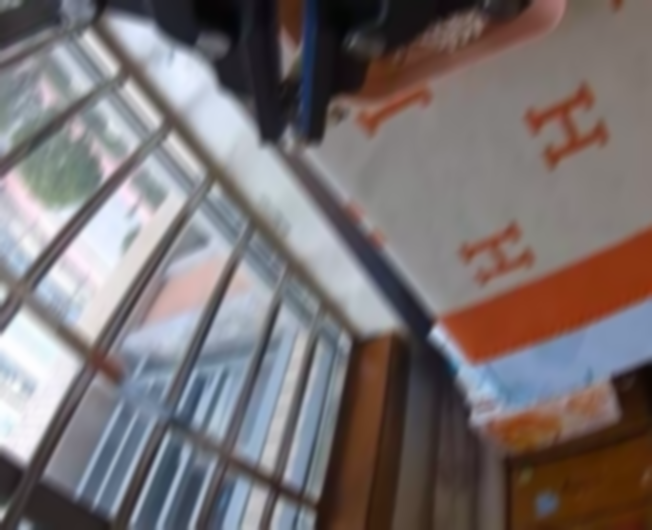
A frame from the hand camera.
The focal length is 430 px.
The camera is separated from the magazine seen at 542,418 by 0.63 meters.
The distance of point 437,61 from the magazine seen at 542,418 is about 0.65 meters.
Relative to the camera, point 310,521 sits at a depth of 0.65 meters.
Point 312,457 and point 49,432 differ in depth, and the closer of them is point 49,432.
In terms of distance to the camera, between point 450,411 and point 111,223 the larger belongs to point 450,411.
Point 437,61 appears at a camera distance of 0.19 meters.
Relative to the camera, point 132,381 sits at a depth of 0.47 meters.
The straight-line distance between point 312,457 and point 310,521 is 0.14 meters.
